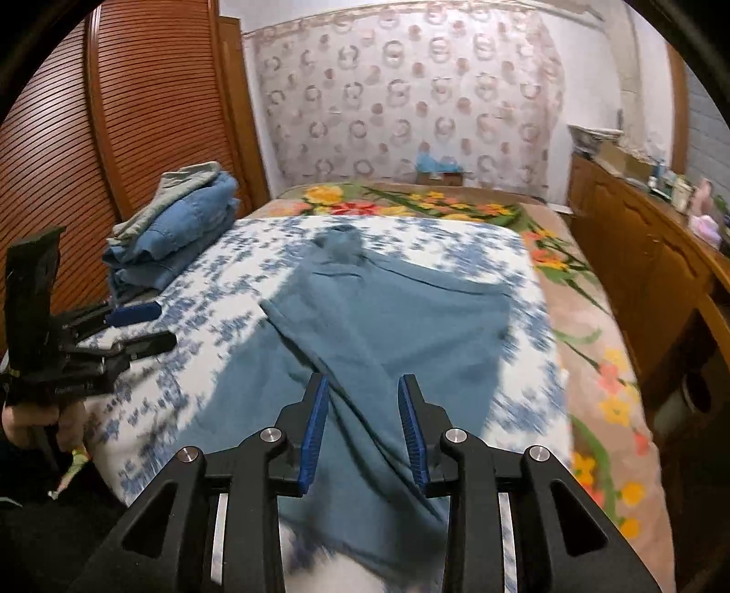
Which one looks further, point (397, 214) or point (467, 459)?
point (397, 214)

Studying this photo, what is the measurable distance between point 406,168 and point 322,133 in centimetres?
69.8

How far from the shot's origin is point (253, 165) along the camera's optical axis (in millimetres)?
1488

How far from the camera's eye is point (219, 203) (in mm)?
434

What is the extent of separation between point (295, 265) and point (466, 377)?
0.811 feet

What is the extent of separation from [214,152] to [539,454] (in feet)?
4.708

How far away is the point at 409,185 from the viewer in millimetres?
1387

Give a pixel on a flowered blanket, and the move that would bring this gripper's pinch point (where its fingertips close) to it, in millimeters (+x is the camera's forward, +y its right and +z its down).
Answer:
[589, 364], offset (342, 487, 60)

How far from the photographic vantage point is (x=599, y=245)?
1.219 m

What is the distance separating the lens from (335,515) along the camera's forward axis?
0.145 meters

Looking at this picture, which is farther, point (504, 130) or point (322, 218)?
point (504, 130)

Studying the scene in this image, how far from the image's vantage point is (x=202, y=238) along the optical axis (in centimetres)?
43.2

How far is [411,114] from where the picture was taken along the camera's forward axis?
167.6 cm

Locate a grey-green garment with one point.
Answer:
[169, 195]

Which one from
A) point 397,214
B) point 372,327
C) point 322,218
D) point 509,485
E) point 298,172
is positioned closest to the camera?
point 509,485

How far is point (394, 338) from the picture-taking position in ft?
0.810

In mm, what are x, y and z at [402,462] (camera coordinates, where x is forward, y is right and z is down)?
(166, 28, 89)

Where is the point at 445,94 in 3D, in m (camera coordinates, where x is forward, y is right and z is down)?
(1.512, 0.599, -1.537)

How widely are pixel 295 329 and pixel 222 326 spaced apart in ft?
0.293

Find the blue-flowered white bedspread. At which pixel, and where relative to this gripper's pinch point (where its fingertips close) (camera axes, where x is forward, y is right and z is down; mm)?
(209, 328), offset (160, -161, -26)
